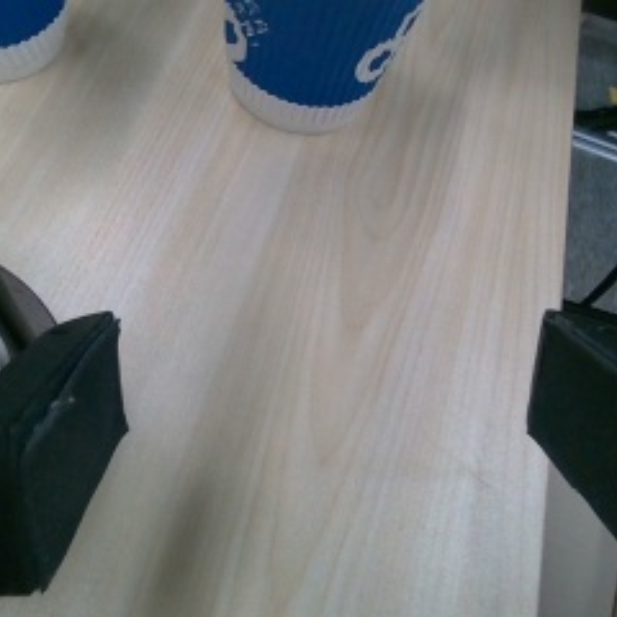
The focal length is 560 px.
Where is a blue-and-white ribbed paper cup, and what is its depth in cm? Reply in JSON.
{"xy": [312, 47], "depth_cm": 17.5}
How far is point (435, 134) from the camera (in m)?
0.227
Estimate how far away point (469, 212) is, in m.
0.212
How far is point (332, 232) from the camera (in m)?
0.197
